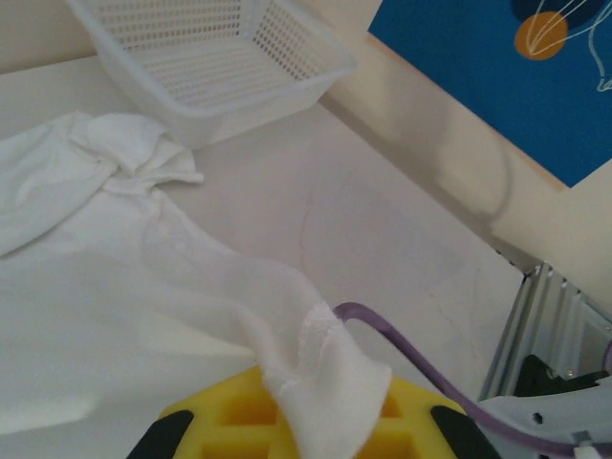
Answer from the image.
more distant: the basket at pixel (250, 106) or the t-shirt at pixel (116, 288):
The basket.
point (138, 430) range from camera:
311 mm.
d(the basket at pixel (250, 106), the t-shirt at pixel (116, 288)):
259 mm.
